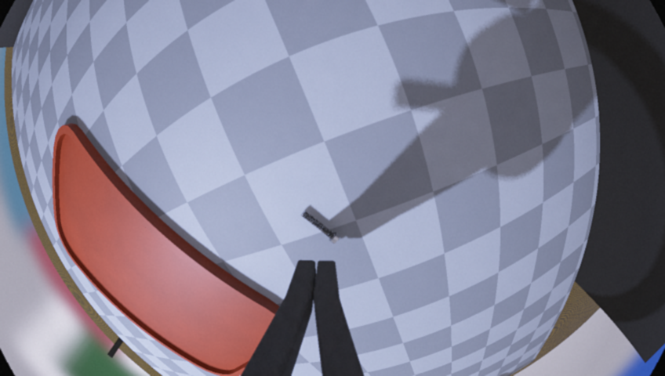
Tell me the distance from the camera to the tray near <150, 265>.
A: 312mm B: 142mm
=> B
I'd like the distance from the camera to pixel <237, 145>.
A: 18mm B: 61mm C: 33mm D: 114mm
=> D
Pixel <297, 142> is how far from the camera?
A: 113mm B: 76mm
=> A
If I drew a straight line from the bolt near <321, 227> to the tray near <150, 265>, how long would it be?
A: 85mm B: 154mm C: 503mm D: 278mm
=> B
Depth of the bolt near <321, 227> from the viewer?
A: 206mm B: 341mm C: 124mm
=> C
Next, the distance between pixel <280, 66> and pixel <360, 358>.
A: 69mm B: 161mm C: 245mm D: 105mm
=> C
